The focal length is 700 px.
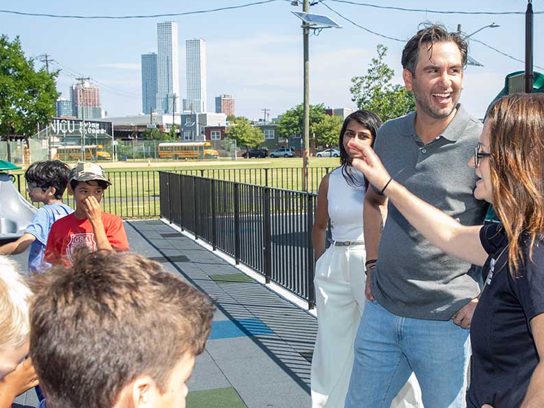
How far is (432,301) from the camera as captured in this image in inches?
104

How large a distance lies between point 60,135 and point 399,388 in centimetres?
7435

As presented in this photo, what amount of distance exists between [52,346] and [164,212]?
14368 mm

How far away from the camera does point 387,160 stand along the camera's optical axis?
294 centimetres

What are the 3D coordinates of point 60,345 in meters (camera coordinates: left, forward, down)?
(0.37, 1.26, 0.25)

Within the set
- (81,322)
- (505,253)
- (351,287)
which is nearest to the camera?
(81,322)

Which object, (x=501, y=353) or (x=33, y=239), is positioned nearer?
(x=501, y=353)

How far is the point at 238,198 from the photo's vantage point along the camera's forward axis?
974 centimetres

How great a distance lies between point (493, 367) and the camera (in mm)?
1860

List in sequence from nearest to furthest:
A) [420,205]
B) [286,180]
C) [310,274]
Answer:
[420,205]
[310,274]
[286,180]

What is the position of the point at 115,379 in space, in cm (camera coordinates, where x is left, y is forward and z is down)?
(27, 124, 31)

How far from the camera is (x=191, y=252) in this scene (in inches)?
437

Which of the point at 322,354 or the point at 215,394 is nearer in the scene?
the point at 322,354

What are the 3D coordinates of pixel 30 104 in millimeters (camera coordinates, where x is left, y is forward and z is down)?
(13952, 41963, -5743)

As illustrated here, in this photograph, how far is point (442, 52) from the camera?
2741 millimetres

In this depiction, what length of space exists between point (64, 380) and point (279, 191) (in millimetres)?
6785

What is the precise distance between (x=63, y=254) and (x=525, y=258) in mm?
3078

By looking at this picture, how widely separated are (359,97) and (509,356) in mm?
30258

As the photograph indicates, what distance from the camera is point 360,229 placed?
12.8 feet

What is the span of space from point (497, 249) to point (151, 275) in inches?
39.7

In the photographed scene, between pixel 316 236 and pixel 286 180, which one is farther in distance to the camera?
pixel 286 180

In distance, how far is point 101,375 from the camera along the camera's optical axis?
1.23 metres

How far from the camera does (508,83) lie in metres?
13.5
